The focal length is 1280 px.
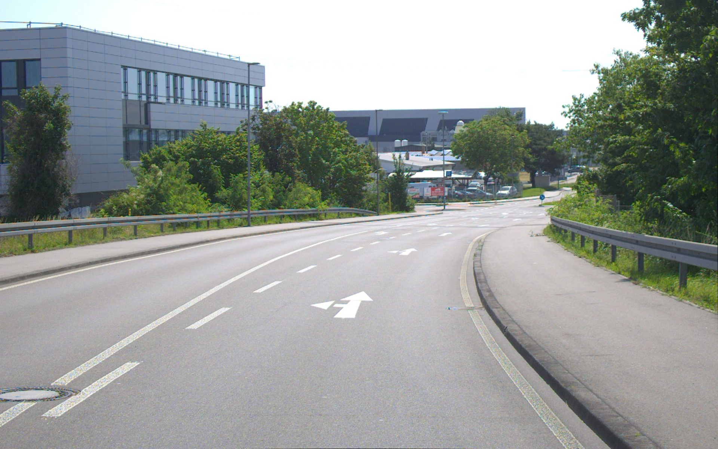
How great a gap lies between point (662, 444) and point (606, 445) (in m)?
0.57

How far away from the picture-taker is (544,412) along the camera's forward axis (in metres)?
9.23

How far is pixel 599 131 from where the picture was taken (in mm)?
64039

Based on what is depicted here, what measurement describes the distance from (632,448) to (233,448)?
239cm

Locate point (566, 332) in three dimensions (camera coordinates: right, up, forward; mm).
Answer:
(2249, -1192, 13735)

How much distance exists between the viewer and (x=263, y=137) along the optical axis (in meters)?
71.4

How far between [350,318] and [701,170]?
13046 millimetres

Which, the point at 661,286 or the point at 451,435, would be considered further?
the point at 661,286

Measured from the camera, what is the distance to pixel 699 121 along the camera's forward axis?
30994 mm

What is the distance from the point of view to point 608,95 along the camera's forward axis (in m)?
69.5

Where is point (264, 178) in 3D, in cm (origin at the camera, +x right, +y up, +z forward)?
(-524, 236, 7292)

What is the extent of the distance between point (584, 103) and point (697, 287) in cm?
5048

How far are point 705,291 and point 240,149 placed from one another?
53.3 metres

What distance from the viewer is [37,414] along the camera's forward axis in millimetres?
8915

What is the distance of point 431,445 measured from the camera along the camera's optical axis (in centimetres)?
799

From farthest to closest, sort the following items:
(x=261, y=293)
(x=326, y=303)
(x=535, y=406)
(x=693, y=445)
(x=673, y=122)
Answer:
(x=673, y=122) → (x=261, y=293) → (x=326, y=303) → (x=535, y=406) → (x=693, y=445)

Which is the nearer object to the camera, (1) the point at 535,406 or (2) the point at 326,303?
(1) the point at 535,406

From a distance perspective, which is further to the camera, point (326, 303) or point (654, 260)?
point (654, 260)

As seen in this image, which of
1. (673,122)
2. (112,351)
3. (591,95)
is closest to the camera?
(112,351)

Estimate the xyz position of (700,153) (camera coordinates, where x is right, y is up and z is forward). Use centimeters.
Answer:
(730, 139, 2717)

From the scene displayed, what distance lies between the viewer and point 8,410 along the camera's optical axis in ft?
29.6

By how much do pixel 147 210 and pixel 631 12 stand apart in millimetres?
30046

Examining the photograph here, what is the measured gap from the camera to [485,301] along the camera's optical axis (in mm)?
19257
